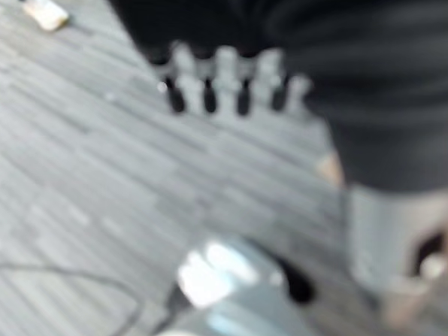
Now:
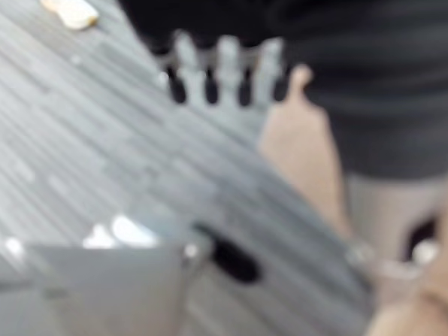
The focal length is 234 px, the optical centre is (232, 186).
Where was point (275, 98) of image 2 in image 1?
on the gripper
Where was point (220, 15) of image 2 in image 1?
on the gripper
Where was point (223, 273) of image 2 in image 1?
[298, 307]
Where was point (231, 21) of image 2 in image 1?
on the gripper
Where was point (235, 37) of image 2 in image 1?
on the gripper
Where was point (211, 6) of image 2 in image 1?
on the gripper
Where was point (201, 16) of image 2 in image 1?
on the gripper
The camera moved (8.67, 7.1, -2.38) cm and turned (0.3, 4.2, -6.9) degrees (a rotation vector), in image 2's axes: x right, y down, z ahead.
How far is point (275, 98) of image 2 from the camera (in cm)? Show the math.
Match in image 1: it moves with the camera, so can't triangulate
Estimated depth: about 12.5 cm
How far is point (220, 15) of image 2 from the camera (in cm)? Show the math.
Match in image 1: it moves with the camera, so can't triangulate
Estimated depth: about 7.8 cm
